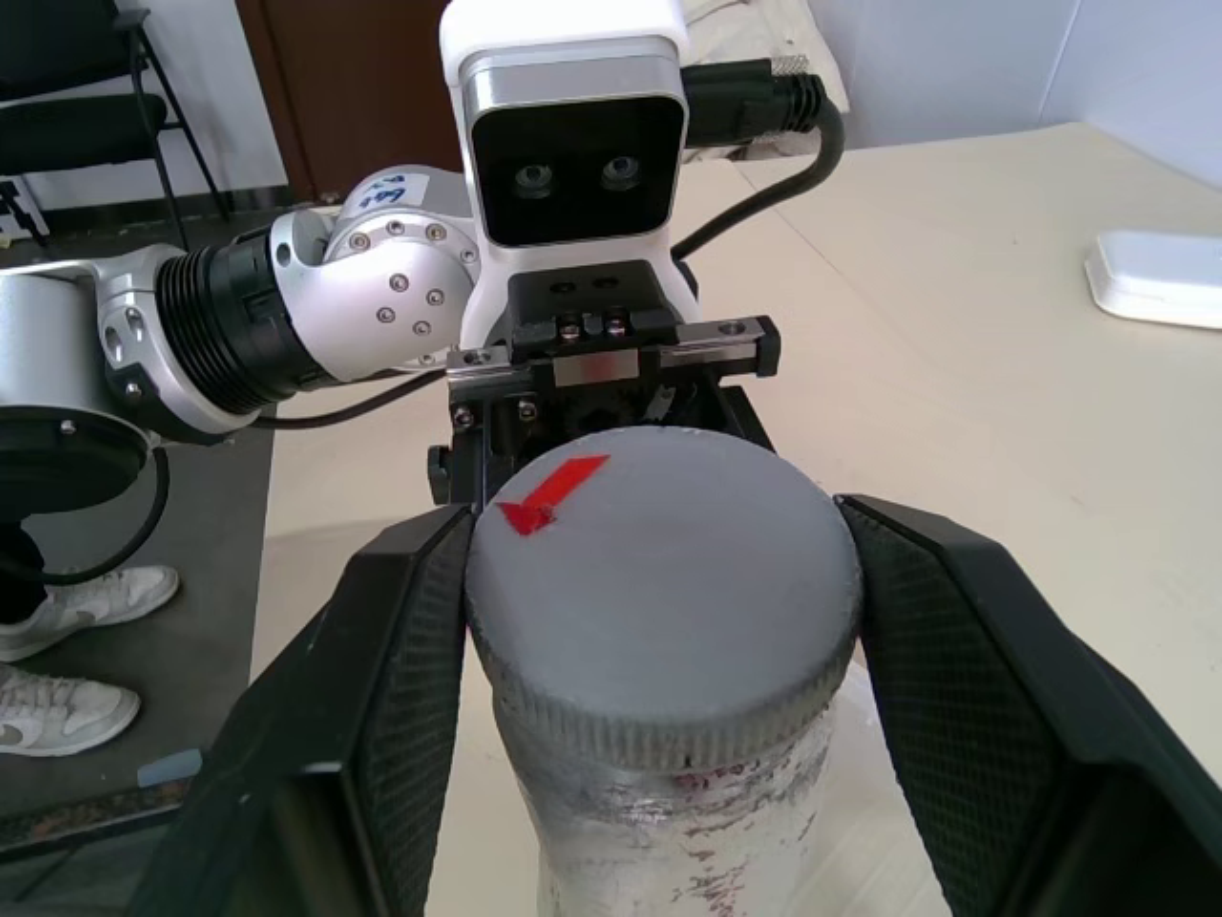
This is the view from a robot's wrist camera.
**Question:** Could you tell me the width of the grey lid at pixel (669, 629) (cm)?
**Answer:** 4.6 centimeters

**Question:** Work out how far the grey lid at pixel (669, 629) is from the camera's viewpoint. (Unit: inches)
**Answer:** 3.3 inches

